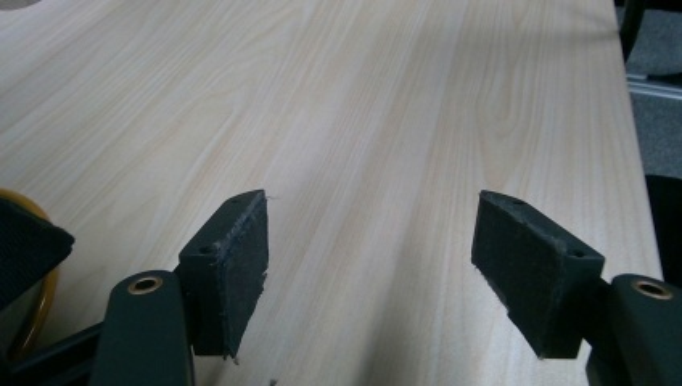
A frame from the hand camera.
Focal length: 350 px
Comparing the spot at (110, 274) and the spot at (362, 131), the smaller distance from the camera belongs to the spot at (110, 274).
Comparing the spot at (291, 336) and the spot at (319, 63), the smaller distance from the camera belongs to the spot at (291, 336).
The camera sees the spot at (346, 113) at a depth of 215 millimeters.
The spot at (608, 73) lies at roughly 223 millimeters from the camera.
